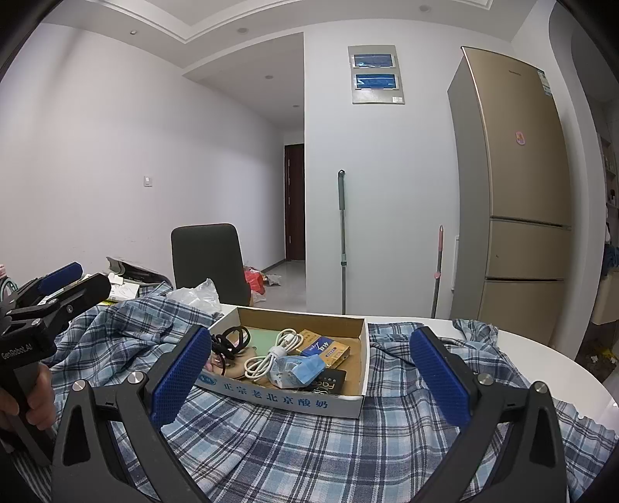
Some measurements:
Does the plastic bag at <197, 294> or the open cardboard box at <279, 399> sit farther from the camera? the plastic bag
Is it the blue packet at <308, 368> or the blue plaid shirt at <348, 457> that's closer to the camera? the blue plaid shirt
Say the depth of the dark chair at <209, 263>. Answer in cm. roughly 110.1 cm
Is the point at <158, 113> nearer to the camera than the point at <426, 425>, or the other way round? the point at <426, 425>
